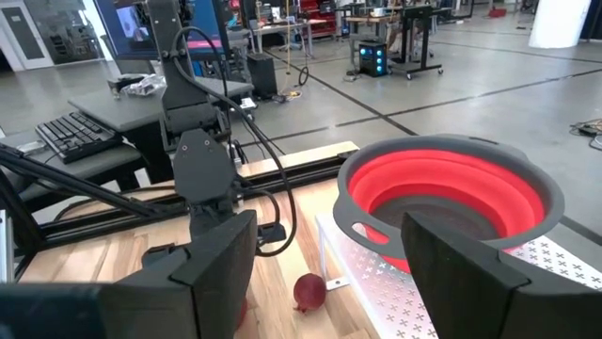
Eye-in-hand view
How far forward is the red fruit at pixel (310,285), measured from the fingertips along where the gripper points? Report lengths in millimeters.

Counting only the direction the gripper points, the red fruit at pixel (310,285) is ahead of the jaw tips by 246 millimeters.

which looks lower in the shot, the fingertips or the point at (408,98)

In the shot, the fingertips appear lower than the point at (408,98).

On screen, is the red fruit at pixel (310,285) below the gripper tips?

Yes.

